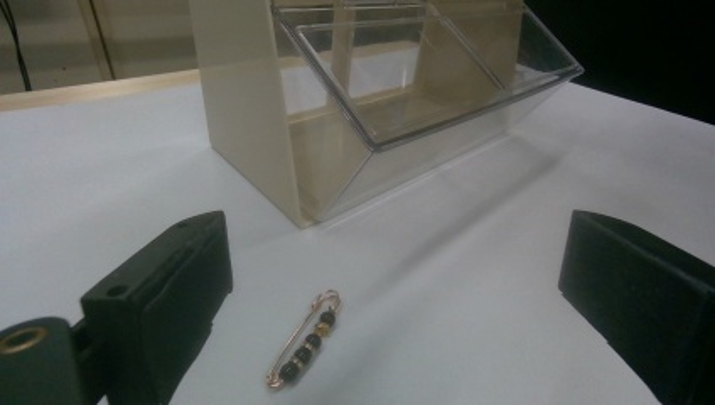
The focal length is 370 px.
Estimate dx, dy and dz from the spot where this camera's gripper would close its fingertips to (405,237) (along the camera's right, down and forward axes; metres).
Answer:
(0.021, 0.015, 0.125)

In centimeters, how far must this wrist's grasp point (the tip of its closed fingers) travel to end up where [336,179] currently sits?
9.6

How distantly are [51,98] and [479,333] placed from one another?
433mm

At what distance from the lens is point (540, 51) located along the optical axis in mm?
324

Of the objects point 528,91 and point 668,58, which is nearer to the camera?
point 528,91

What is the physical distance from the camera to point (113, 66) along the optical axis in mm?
1310

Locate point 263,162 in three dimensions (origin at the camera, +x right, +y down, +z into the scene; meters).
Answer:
(-0.061, -0.026, 0.237)

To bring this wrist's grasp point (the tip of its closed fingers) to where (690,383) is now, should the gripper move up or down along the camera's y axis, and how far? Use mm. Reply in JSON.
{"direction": "down", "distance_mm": 20}

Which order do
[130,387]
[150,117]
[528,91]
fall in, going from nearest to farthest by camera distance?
[130,387]
[528,91]
[150,117]

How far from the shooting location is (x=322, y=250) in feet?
0.721

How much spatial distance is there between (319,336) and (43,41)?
1.491 meters

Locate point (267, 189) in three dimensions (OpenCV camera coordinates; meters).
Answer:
(-0.061, -0.009, 0.247)

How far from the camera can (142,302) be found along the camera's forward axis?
0.060 metres

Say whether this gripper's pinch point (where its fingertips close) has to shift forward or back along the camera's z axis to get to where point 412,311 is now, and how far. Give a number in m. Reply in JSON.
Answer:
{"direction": "forward", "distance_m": 0.079}

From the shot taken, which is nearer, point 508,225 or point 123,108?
point 508,225

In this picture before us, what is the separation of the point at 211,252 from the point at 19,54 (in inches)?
60.12

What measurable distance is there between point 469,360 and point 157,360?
0.150 m

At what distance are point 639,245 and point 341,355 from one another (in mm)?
136

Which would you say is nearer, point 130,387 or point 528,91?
point 130,387

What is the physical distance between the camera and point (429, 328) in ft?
0.610

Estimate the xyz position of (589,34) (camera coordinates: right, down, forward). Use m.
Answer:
(0.392, -0.285, 0.615)

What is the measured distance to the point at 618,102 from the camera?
1.646ft

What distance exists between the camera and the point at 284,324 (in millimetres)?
178

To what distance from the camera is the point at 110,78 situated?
132.4 cm

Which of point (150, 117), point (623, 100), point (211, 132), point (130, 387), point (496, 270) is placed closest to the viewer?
point (130, 387)

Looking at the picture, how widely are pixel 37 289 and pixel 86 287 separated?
22 millimetres

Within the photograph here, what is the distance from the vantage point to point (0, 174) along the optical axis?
0.797ft
